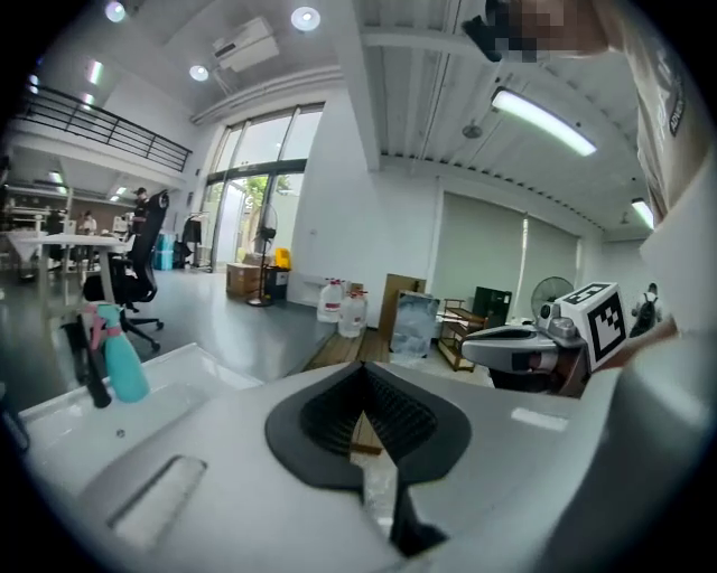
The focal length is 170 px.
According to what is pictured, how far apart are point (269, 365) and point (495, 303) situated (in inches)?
103.44

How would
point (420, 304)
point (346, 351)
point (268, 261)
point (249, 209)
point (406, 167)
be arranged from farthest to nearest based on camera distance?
point (249, 209) > point (268, 261) > point (406, 167) > point (420, 304) > point (346, 351)

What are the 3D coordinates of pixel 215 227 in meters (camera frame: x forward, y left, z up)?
(3.289, 3.555, 1.366)

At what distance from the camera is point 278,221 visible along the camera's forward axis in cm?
307.6

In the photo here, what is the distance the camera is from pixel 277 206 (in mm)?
3072

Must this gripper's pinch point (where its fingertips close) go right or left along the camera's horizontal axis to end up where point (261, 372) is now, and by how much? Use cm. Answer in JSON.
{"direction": "left", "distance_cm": 64.8}

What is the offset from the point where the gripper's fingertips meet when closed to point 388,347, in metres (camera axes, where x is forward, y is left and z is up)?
(1.927, -0.320, -0.745)

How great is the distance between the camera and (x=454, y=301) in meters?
2.338

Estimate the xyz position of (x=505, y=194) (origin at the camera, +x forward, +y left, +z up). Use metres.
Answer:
(2.145, -2.402, 1.500)

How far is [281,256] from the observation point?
2.720 meters

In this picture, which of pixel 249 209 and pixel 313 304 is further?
pixel 249 209

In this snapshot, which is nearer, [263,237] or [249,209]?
[263,237]

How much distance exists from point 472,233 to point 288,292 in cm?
311.3

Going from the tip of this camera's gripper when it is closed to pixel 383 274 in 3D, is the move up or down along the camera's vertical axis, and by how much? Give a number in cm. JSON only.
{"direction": "up", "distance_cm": 19.1}

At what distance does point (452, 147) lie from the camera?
176.5cm

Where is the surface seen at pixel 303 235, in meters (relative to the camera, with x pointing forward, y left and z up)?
(2.691, 0.977, 0.803)

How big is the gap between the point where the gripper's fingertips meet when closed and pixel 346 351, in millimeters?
1618

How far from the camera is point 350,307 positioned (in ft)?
6.314

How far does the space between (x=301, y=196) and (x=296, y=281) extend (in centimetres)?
146.1

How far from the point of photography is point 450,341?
2297mm

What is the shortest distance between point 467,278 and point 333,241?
220.7 centimetres

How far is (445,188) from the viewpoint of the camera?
231.1 centimetres

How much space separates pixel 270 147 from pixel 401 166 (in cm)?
305.7

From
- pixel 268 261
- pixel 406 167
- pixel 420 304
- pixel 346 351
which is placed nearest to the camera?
pixel 346 351

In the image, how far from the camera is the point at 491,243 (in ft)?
7.657

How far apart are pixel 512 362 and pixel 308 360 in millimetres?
1403

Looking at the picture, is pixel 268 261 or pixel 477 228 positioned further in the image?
pixel 268 261
